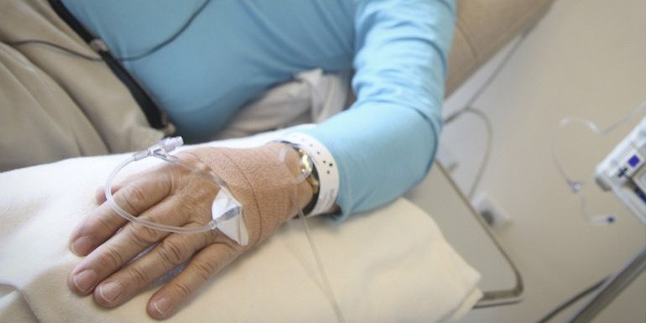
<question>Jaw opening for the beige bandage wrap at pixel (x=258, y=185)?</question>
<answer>6.9 cm.</answer>
